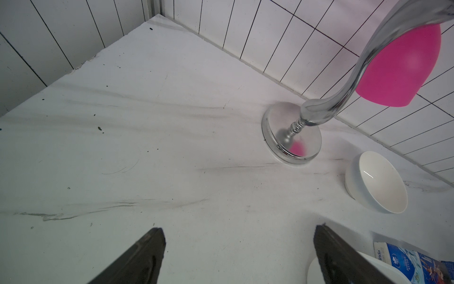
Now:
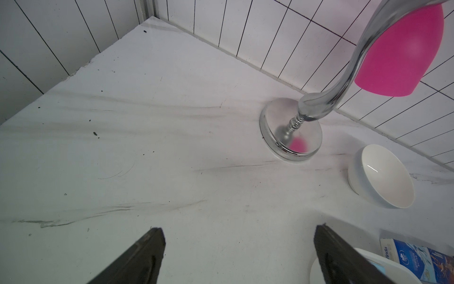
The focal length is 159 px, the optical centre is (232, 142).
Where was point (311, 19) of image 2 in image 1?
[315, 27]
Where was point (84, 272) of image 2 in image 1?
[86, 267]
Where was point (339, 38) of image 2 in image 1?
[341, 47]
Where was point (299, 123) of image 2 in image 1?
[300, 127]
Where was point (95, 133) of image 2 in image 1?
[99, 128]
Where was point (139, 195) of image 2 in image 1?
[142, 192]
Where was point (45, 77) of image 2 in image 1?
[50, 69]
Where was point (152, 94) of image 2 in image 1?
[157, 92]
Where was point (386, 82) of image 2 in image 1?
[385, 92]
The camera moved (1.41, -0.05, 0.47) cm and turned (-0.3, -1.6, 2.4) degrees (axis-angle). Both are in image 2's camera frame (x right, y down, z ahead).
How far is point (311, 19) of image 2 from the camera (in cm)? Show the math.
Match in image 1: (315, 27)
Lens distortion: small, but non-square pixels can throw off triangulation
Depth by eye ≈ 34.2 cm
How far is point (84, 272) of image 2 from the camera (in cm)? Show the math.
Match in image 1: (86, 267)
Lens distortion: small, but non-square pixels can throw off triangulation
Depth by eye ≈ 18.3 cm
